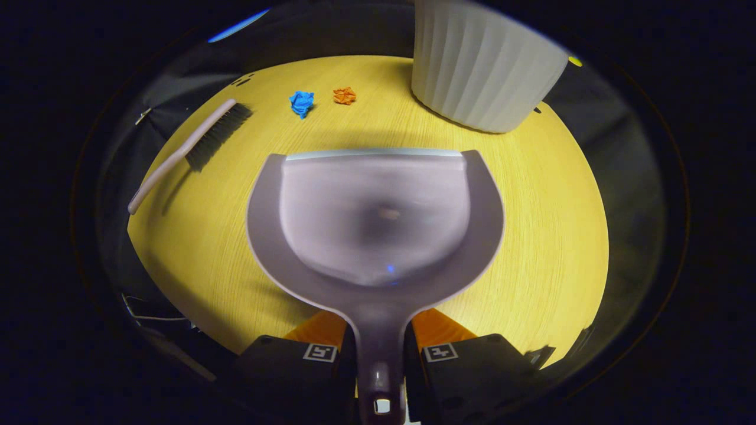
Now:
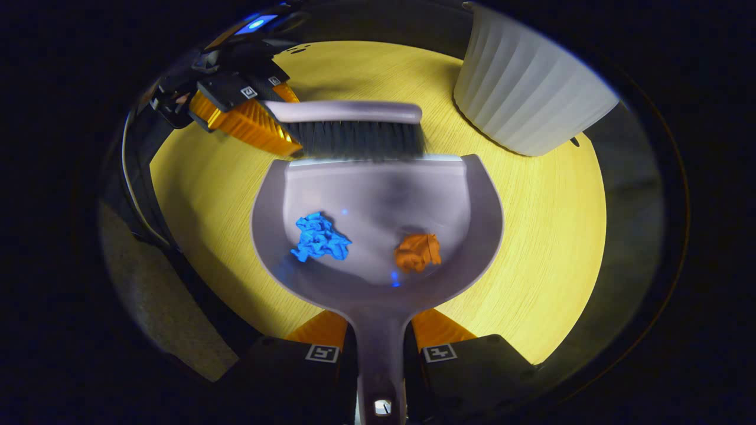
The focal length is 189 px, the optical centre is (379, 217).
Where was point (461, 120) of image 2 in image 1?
[428, 114]
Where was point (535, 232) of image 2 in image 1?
[539, 207]
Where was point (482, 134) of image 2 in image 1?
[454, 123]
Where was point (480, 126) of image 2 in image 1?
[449, 115]
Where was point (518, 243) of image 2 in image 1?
[527, 222]
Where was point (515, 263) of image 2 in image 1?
[532, 243]
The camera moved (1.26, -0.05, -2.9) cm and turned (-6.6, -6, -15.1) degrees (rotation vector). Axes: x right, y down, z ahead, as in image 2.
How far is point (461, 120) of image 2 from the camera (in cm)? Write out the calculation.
Match in image 1: (428, 114)
Lens distortion: too large to triangulate
Depth by eye ≈ 21.2 cm
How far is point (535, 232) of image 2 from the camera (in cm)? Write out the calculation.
Match in image 1: (539, 207)
Lens distortion: too large to triangulate
Depth by eye ≈ 17.2 cm
